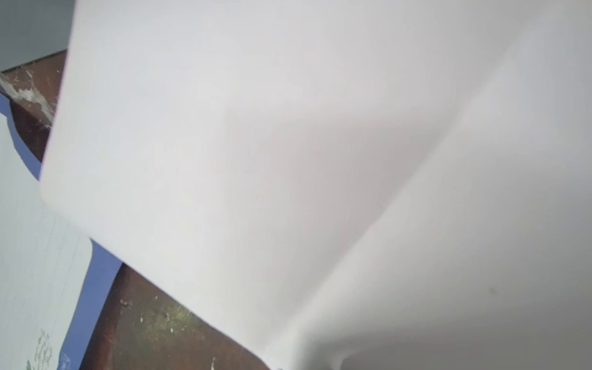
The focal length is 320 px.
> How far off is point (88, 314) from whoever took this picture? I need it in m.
about 0.150 m
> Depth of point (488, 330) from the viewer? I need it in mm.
about 72 mm
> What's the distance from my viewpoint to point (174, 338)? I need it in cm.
about 13.1 cm
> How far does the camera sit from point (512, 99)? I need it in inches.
about 2.6 in
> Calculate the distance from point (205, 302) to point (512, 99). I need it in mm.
about 109 mm
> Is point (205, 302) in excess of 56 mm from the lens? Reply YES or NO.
YES
